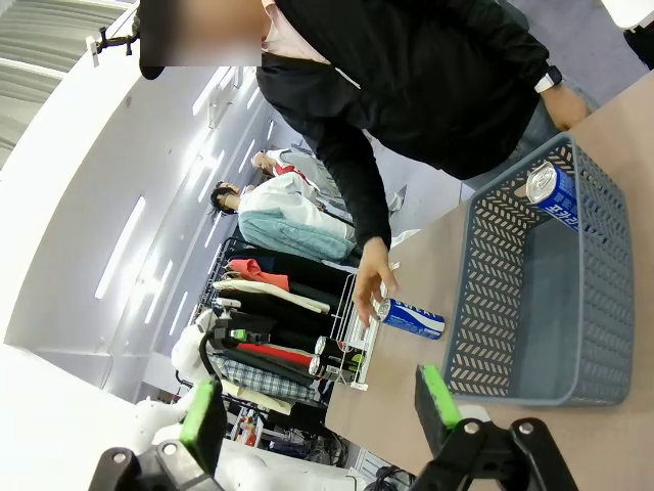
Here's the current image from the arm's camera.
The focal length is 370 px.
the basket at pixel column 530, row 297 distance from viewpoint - 493 millimetres
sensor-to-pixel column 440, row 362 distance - 651 millimetres
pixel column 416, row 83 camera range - 584 millimetres
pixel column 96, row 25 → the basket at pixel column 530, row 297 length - 2860 millimetres
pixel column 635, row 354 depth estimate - 291 millimetres
